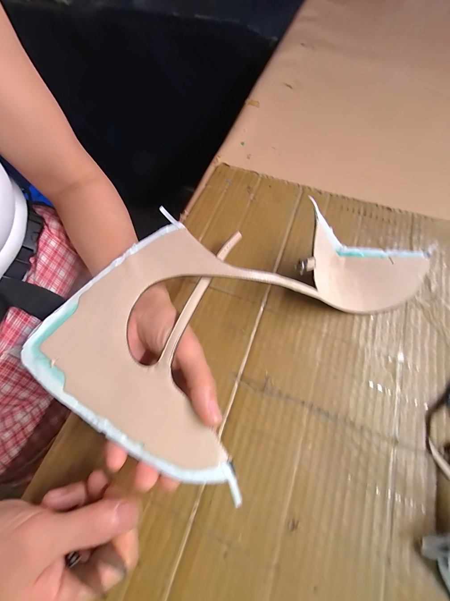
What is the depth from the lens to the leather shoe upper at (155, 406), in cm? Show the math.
Opposite edges: (314, 199), (113, 442)
True size parallel to the image plane ≈ 28.7 cm
Size in pixels = √((314 - 113)² + (442 - 199)²) = 315 px
Focal length ≈ 260 px
Distance from the camera = focal length × true size / size in pixels = 260 × 28.7 / 315 = 23.7 cm
